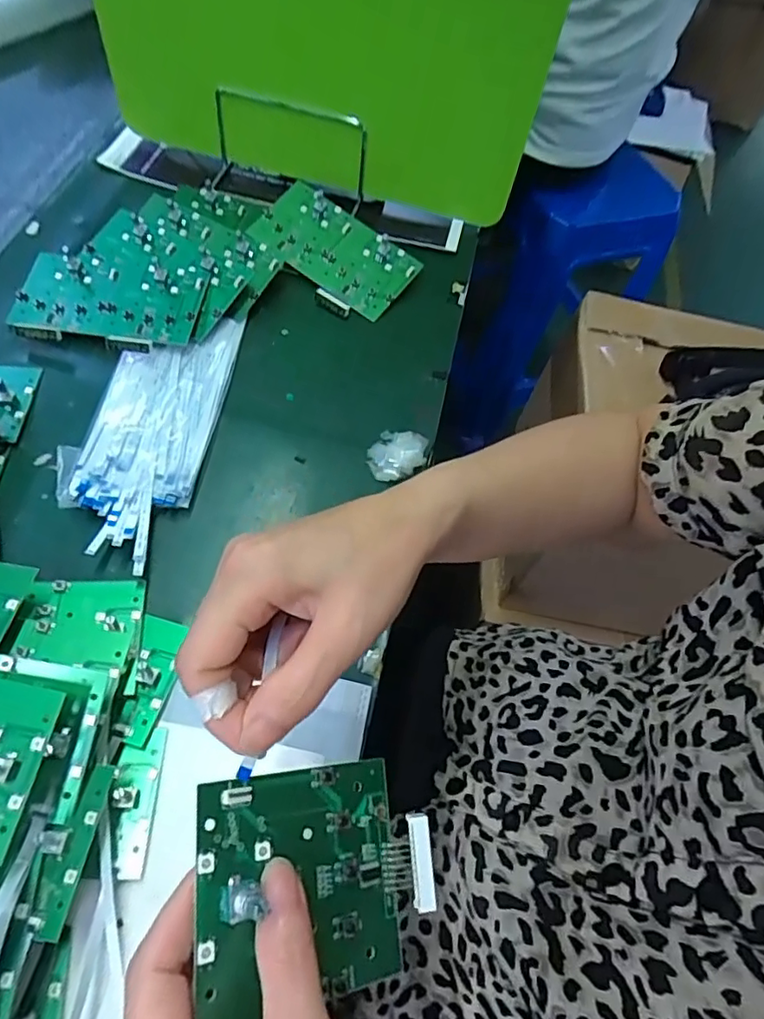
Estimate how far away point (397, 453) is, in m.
0.426
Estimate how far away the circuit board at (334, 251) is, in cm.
55.8
